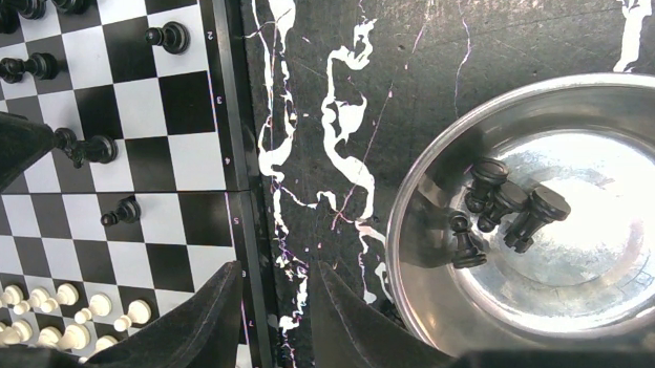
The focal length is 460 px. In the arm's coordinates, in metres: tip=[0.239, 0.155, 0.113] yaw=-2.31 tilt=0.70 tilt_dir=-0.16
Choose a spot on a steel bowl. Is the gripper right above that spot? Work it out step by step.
Steel bowl: pixel (611, 272)
Going straight down, the gripper lands at: (358, 202)
Gap right in the picture ≈ 0.115 m
Gap up in the picture ≈ -0.017 m
Picture right, in the arm's axes = (cos(yaw), sin(yaw)) = (cos(-2.31), sin(-2.31)) = (-0.674, -0.739)
Picture up, in the arm's axes = (-sin(yaw), cos(yaw)) = (0.739, -0.674)
Move = gap right × picture right + gap up × picture up = 0.115 × (-0.674, -0.739) + (-0.017) × (0.739, -0.674) = (-0.090, -0.074) m
Goal = tip + move = (0.239, 0.155) + (-0.090, -0.074) = (0.149, 0.081) m
Distance to move = √((-0.090)² + (-0.074)²) = 0.117 m
Lined up (within 0.02 m)? 0.117 ≥ 0.02, so no
